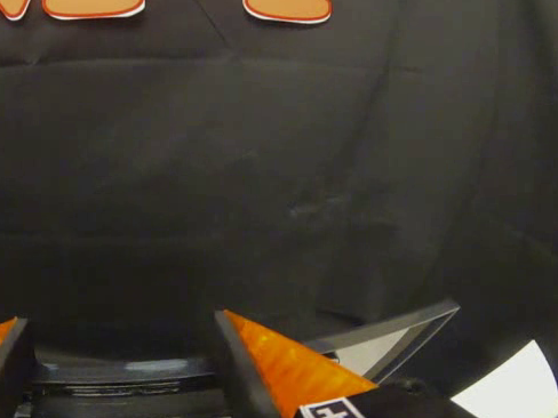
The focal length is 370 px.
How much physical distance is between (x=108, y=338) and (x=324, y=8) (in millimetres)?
1018

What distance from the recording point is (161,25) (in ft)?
1.689

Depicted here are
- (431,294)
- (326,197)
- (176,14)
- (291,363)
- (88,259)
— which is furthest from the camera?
(431,294)

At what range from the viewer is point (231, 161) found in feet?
2.275

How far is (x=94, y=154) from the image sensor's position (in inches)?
23.25

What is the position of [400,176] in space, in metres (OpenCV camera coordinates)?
(0.291, -0.077, 0.841)

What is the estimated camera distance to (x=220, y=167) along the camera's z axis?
0.691 metres

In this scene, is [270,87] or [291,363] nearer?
[291,363]

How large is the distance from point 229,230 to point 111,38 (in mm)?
486

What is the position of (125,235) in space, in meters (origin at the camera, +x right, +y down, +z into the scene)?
(-0.305, 0.065, 0.705)

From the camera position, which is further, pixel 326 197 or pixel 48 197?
pixel 326 197

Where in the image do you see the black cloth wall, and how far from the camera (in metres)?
[114,178], 0.630 metres

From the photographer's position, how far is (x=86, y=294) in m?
0.767

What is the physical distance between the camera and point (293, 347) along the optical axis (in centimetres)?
13.2

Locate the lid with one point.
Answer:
[126,382]

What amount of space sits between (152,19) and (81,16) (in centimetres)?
11.6

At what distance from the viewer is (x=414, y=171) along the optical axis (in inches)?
33.12

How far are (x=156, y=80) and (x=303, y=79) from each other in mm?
270

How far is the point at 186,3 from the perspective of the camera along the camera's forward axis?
511mm
